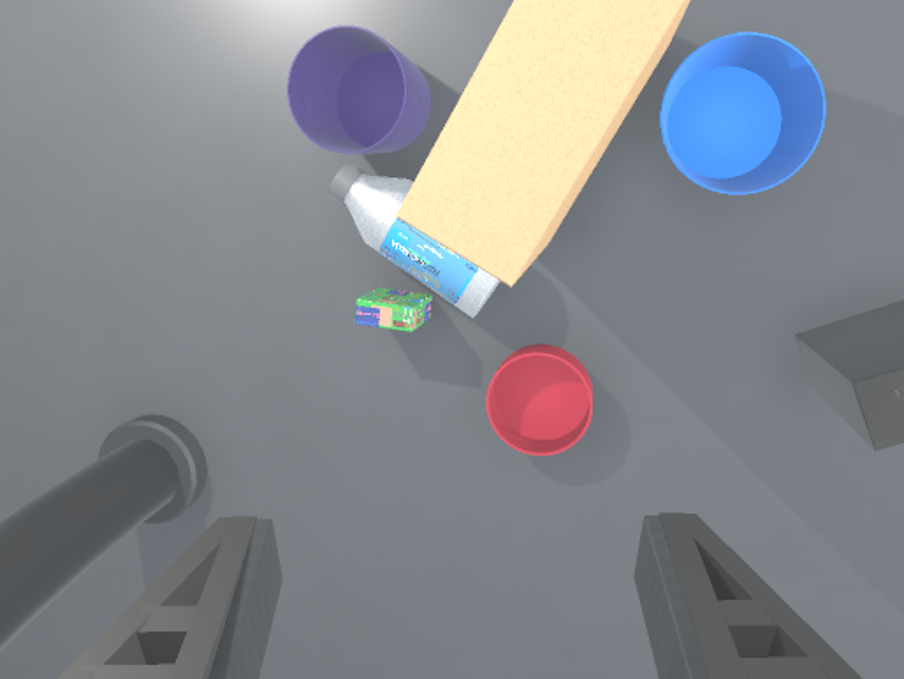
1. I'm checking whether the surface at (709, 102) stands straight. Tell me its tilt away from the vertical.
90 deg.
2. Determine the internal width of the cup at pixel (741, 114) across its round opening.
93 mm.
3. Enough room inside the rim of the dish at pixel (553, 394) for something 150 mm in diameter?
No.
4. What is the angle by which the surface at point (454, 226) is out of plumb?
90 deg.
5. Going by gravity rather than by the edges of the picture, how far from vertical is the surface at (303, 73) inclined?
2 deg.
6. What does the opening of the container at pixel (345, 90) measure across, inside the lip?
77 mm.
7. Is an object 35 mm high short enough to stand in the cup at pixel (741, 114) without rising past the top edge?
Yes.
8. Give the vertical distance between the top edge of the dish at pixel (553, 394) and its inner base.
27 mm.
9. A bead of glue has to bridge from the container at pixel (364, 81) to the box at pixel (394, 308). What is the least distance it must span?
100 mm.
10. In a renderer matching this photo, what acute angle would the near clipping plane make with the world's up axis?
73 deg.
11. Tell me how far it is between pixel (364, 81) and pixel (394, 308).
173 mm.
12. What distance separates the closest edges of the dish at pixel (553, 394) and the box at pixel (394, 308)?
65 mm.
